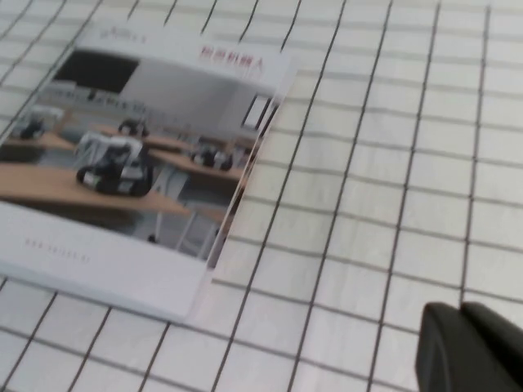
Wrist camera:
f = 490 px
How much farther from the viewer is the book at pixel (139,154) than the surface at (269,345) in cm?
roughly 7.9 cm
How much farther from the viewer is the surface at (318,151) than the surface at (472,339) in cm?
roughly 32.6 cm
How much farther from the viewer is the surface at (123,149) than the surface at (361,312) in cm?
roughly 8.0 cm
Tell me the distance between the camera and the surface at (505,83). Answer in cm.
roughly 43.8 cm
how far is it the surface at (284,105) to the book at pixel (139,154)
Answer in cm.
roughly 13.9 cm
The surface at (318,151) and the surface at (361,312): distance in cm?
roughly 14.7 cm
